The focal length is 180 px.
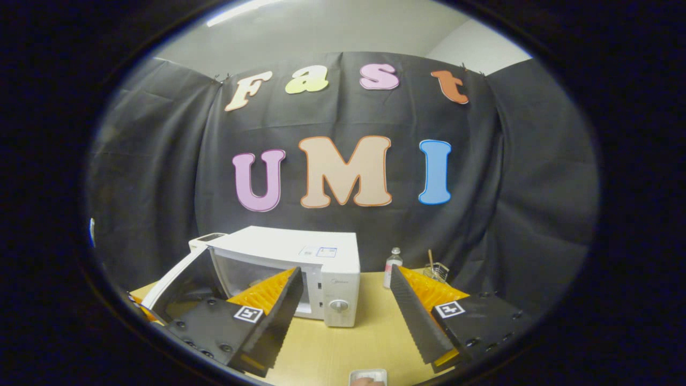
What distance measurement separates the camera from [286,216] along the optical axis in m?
0.71

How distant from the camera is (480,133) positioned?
593 millimetres

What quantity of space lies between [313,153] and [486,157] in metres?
0.81

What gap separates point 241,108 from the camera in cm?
68.1

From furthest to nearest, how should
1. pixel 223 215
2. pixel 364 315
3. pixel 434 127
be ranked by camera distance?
1. pixel 223 215
2. pixel 434 127
3. pixel 364 315

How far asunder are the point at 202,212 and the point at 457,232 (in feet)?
4.43

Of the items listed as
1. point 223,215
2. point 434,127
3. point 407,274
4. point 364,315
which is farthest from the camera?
point 223,215

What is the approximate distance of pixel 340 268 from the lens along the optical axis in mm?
329

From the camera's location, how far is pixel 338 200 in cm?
68.5

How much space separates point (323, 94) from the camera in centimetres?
65.6

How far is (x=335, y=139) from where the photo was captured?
2.186 feet

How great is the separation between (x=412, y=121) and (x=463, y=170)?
33.9 cm

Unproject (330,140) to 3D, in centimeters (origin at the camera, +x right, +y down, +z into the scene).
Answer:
(-6.0, -26.0, 66.6)

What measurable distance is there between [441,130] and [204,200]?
1275 mm

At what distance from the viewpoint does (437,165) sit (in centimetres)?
64.4

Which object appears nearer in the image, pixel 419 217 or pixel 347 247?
pixel 347 247

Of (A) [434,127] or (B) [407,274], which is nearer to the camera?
(B) [407,274]

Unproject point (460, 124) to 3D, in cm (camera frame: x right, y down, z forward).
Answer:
(54.6, -39.0, 61.1)

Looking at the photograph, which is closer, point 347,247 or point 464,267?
point 347,247

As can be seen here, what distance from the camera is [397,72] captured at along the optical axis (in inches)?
24.27

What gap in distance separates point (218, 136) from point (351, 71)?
80.3 centimetres

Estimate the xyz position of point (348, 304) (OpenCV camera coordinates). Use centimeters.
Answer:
(0.8, 28.3, 32.9)

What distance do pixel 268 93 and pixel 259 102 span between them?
0.07 meters
